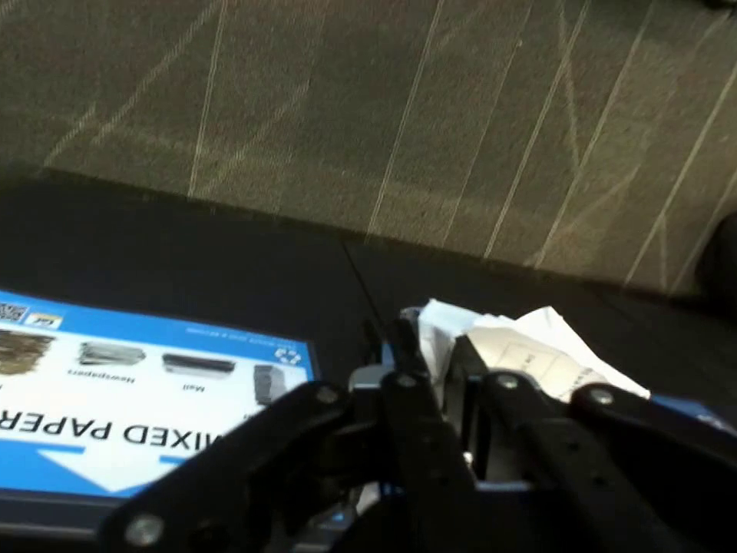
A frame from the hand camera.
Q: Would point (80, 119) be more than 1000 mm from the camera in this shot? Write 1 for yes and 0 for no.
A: 0
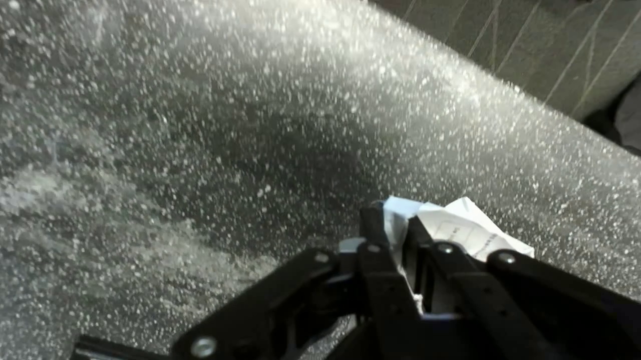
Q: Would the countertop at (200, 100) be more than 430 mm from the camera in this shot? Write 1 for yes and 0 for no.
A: 0
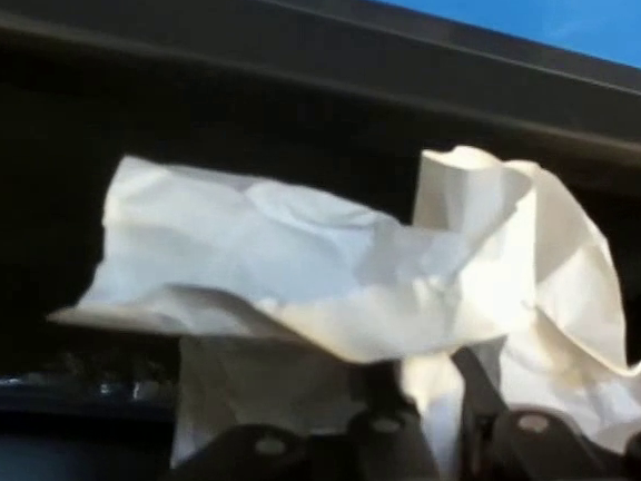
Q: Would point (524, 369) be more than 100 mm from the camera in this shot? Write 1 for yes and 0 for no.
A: 1
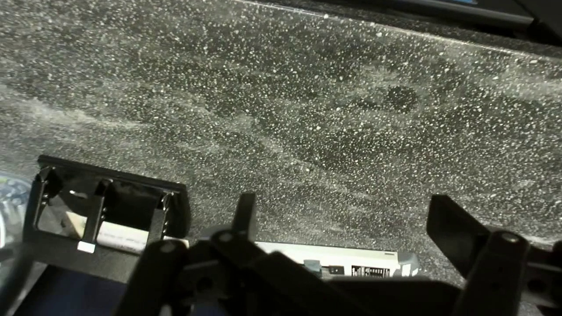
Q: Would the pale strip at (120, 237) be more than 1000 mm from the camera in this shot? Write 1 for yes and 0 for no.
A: 0
